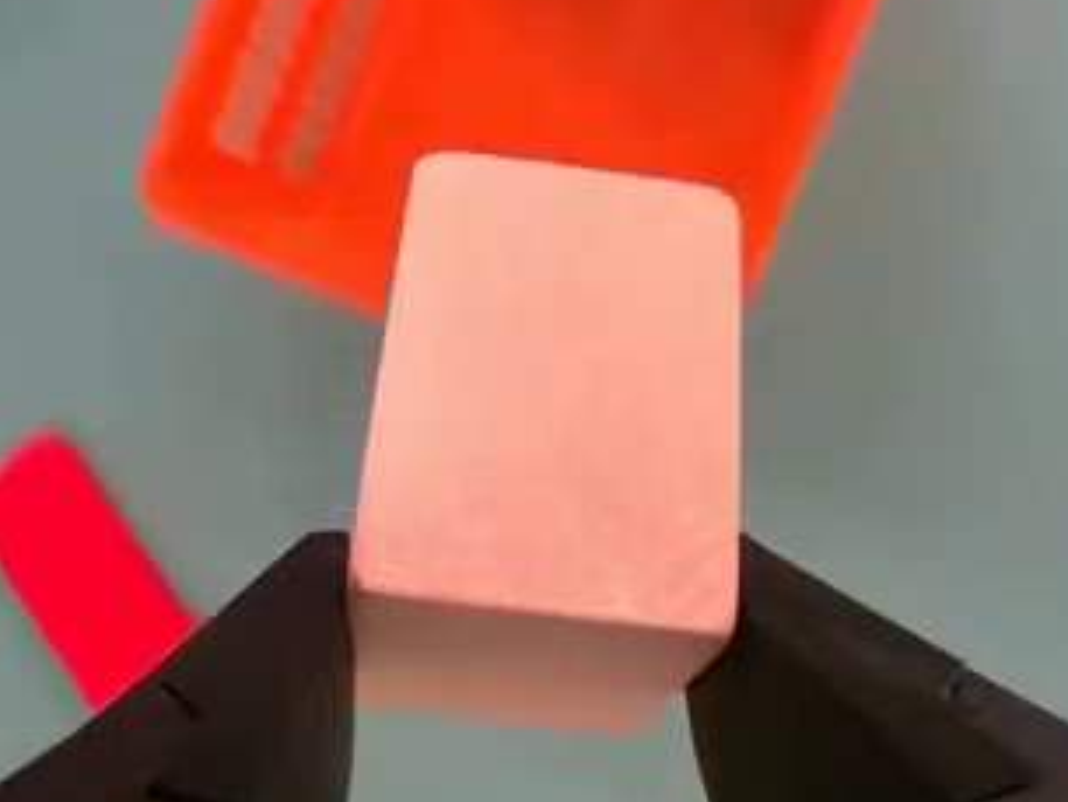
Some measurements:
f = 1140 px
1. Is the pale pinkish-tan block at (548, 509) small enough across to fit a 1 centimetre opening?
No.
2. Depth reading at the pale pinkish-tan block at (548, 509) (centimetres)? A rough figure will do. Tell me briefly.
The distance from the camera to the pale pinkish-tan block at (548, 509) is 9 centimetres.
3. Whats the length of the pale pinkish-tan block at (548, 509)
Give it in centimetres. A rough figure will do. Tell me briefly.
The real-world length of the pale pinkish-tan block at (548, 509) comes to approximately 5 centimetres.
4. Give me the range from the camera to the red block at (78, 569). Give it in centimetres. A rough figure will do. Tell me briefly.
The red block at (78, 569) has a depth from the camera of 28 centimetres.
